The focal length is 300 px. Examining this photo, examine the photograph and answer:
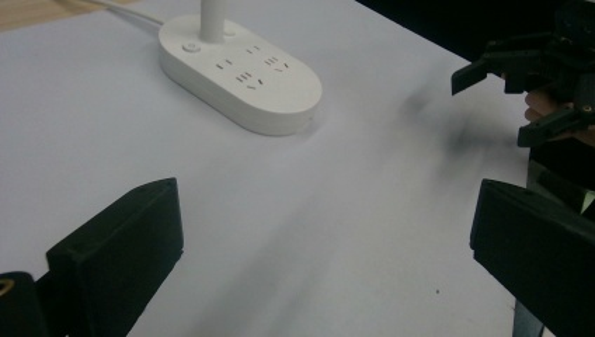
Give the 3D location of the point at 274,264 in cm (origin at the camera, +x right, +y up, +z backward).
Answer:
(-1.5, -6.7, -21.1)

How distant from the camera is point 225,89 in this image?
26.8cm

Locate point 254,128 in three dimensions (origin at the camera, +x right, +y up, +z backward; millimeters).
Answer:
(-38, 36, -280)

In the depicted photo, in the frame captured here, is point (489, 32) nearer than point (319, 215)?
No

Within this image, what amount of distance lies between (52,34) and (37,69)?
0.189 ft

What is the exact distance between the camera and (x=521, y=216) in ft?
0.23

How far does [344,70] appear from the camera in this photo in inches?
15.55

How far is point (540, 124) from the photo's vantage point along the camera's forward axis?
23.8 centimetres

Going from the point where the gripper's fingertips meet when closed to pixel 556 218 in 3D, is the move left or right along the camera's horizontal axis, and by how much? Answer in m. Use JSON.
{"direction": "right", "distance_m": 0.046}

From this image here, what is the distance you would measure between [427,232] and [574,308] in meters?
0.21

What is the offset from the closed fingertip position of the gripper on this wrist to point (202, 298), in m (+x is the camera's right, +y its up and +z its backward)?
(-0.068, -0.074, -0.074)

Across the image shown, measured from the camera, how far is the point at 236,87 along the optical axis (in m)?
0.27

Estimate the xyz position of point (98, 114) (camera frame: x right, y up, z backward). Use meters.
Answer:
(-0.165, 0.045, -0.253)

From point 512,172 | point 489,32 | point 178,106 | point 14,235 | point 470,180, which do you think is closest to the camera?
point 14,235

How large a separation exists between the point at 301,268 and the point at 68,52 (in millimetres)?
297

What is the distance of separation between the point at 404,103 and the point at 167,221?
1.190 feet

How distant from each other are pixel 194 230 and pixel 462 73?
298mm

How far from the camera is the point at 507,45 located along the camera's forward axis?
0.31m

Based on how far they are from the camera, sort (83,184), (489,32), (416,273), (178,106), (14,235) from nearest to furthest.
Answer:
(14,235) < (83,184) < (416,273) < (178,106) < (489,32)

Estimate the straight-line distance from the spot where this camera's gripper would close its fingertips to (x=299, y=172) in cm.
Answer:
15.7

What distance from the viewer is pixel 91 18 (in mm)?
330

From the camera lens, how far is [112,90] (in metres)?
0.27

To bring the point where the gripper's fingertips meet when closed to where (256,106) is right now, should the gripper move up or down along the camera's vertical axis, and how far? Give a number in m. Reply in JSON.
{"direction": "up", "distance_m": 0.060}

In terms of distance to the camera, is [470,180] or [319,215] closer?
[319,215]

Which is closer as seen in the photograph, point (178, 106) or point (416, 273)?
point (416, 273)

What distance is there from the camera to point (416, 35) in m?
0.53
